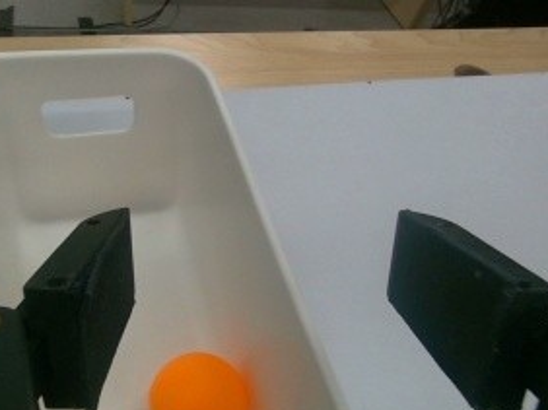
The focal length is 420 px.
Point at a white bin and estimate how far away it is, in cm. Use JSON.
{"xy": [35, 175], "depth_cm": 20.9}
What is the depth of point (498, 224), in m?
0.290
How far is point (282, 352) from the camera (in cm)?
13.9
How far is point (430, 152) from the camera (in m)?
0.318
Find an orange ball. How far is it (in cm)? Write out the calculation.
Pixel: (197, 387)
Opposite edges: (150, 405), (247, 405)
Apparent size = 247 - 150 = 97 px
Physical size ≈ 3.8 cm
Distance = focal length × physical size / apparent size = 420 × 3.8 / 97 = 16.5 cm
